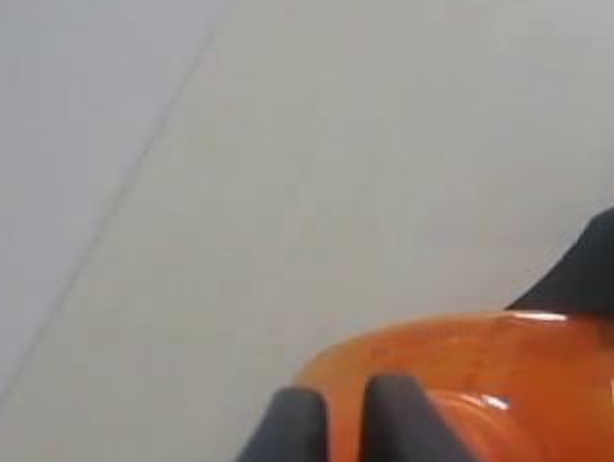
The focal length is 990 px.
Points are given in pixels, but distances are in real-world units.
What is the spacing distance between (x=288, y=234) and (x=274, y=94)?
0.106 m

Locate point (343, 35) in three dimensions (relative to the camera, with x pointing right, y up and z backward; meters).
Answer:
(0.021, 0.115, -0.584)

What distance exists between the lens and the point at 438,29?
0.563m

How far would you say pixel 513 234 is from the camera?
460 millimetres

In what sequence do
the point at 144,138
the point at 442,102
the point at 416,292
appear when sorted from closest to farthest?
the point at 416,292, the point at 442,102, the point at 144,138

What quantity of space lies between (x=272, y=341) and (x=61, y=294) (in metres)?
0.136

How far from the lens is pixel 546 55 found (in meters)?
0.524

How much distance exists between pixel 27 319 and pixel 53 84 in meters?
0.128

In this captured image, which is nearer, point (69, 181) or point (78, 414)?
point (78, 414)

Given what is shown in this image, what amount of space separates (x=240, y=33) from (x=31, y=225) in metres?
0.174

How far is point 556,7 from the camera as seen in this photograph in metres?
0.545

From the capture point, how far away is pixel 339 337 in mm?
454

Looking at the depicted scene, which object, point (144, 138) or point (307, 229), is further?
point (144, 138)

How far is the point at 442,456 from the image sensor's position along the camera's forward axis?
0.335ft

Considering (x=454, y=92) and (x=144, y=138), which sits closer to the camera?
(x=454, y=92)

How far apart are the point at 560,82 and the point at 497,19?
0.211ft

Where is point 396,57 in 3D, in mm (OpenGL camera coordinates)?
(50, 97, -558)

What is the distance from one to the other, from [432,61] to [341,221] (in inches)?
4.54

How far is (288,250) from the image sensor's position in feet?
1.626

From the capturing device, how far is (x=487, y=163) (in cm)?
49.1

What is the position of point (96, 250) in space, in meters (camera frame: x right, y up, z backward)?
(-0.112, -0.010, -0.537)

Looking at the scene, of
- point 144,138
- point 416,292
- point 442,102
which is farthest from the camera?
point 144,138

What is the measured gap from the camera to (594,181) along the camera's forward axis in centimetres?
46.5
